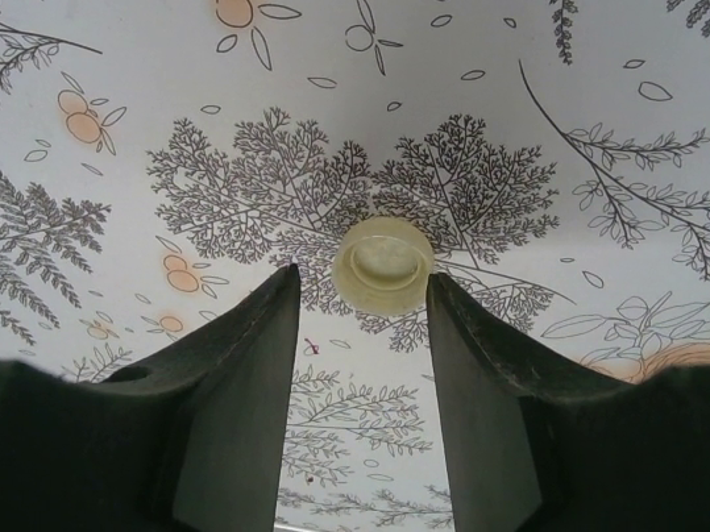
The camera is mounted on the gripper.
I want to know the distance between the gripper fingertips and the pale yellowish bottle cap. 0.5in.
